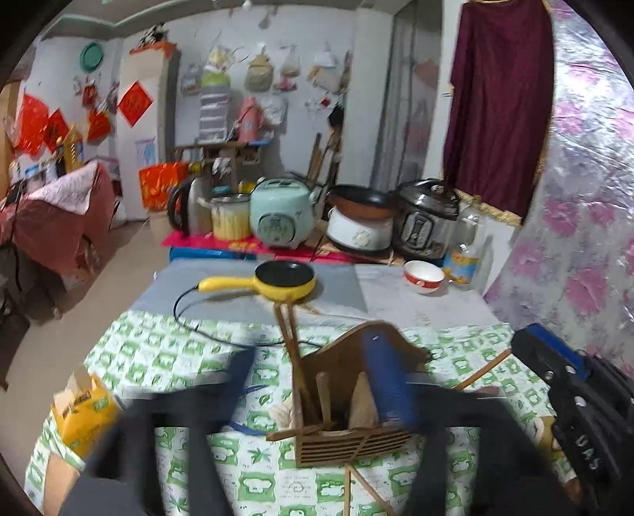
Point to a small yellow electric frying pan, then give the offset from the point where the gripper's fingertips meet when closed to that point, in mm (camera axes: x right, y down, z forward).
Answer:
[286,281], offset (-75, -9, 441)

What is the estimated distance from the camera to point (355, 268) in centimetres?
75.2

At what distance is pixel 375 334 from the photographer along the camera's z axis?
21.0cm

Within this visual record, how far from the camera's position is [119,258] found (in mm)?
1429

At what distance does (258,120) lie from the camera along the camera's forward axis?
5.261 feet

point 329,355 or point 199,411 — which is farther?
point 329,355

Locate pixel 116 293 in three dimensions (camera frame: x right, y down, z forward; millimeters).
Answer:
(-1242, 137, 1114)

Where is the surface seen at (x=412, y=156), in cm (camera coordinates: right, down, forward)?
(88.7, -107.7, 200.5)

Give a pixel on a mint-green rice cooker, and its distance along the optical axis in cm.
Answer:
(279, 212), 70.8 cm

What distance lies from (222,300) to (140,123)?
210.5cm

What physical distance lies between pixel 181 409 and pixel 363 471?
11.19 inches

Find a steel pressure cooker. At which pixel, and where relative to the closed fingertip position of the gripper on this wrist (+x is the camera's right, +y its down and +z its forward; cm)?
(426, 220), offset (35.9, -20.2, 60.9)

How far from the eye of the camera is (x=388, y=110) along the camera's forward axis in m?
1.76

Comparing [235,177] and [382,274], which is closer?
[382,274]

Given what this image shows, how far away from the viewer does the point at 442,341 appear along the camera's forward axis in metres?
0.46

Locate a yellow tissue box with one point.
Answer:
(84, 408)

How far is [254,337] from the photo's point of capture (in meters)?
0.44

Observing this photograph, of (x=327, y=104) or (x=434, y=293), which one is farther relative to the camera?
(x=327, y=104)

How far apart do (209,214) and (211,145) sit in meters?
1.17

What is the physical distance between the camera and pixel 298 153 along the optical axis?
2.08 metres

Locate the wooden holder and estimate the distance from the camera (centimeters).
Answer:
[345,399], 24.7 centimeters

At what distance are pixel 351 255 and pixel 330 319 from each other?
0.33 m

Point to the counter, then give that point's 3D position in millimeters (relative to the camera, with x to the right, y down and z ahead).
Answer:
(341, 283), at (63, 36, 668)
